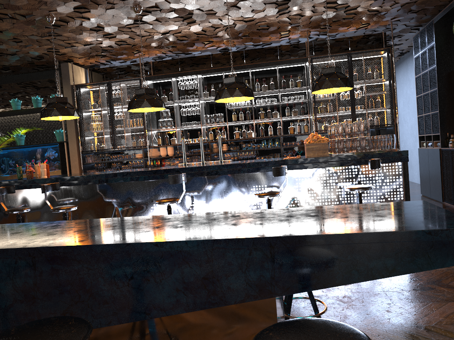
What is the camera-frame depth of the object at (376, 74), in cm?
793.0
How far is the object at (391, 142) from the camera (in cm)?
509.4
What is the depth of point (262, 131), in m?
8.280
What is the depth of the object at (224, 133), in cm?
849.4
